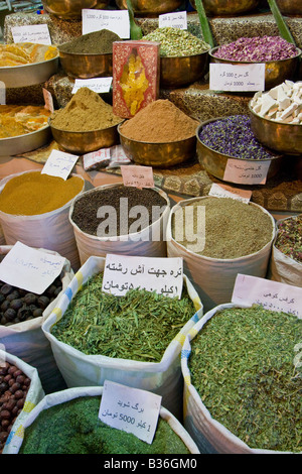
Grasp planning: width of the small bowl of spice at (x=233, y=148)?
Answer:
0.29 m
The handwritten price tag at (x=143, y=274): how long?
Answer:
0.23 m
What does the brass bowl at (x=220, y=159) measure across?
Answer:
0.26 m
From the image, estimate how long the colorful spice pile at (x=92, y=433) really is.
Answer:
0.38 m
